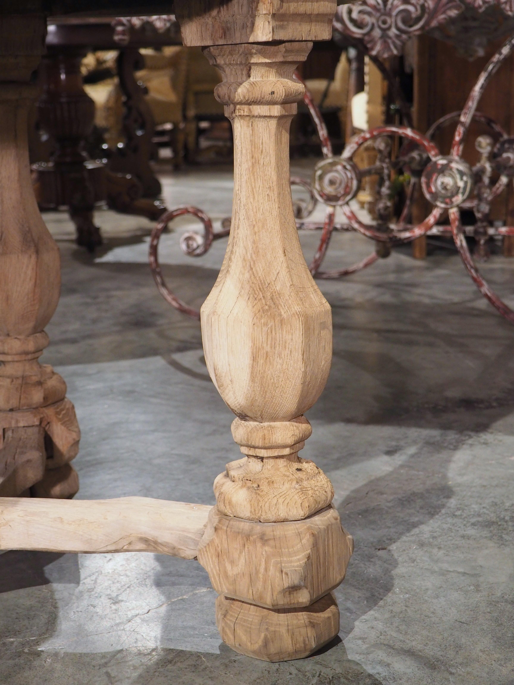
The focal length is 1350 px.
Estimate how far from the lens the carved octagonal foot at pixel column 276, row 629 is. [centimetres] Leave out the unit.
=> 147.6
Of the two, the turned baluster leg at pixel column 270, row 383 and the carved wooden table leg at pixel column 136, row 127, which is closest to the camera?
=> turned baluster leg
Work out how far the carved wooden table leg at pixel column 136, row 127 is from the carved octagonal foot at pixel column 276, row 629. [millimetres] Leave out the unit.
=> 2600
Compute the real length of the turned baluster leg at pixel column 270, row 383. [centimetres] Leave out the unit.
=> 65.9
